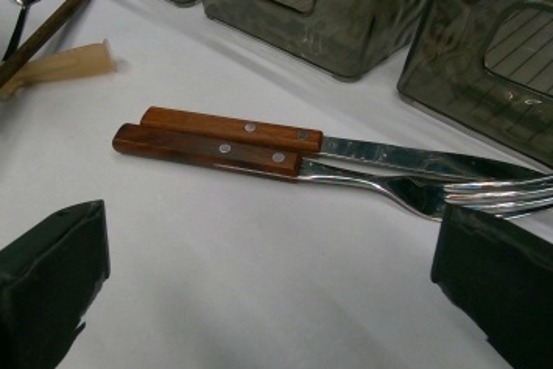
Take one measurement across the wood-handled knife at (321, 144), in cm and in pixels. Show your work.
Physical size ≈ 18.2 cm
Edges: (143, 115), (523, 177)
Size in pixels = √((523 - 143)² + (177 - 115)²) = 385 px
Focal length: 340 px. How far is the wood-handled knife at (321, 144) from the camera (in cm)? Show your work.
Depth = focal length × physical size / size in pixels = 340 × 18.2 / 385 = 16.1 cm
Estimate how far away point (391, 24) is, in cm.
19.4
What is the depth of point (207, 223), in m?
0.15
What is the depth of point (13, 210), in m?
0.16
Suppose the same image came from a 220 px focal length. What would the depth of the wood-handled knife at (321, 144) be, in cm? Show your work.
Depth = focal length × physical size / size in pixels = 220 × 18.2 / 385 = 10.4 cm
